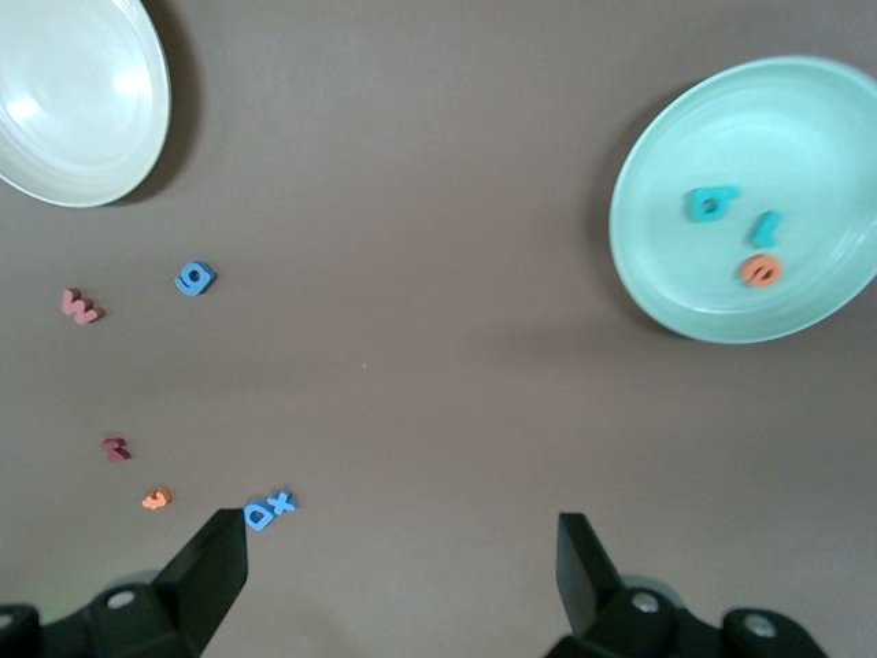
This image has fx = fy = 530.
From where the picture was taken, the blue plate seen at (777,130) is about 37 centimetres away.
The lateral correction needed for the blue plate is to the right.
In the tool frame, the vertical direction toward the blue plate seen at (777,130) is up.
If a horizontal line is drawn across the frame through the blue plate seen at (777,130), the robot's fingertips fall below it.
